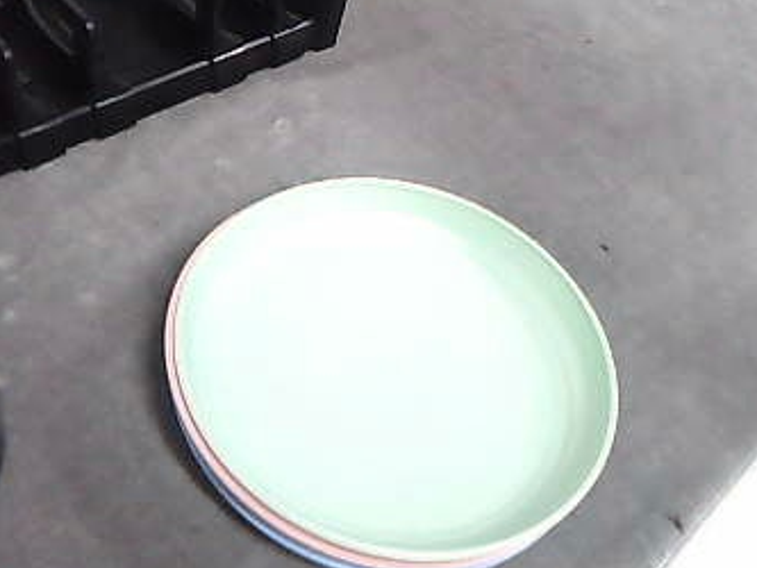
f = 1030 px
Input: What's the straight-line gap from fingertip to the green plate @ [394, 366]? I need it in centimetres.
Output: 38.0
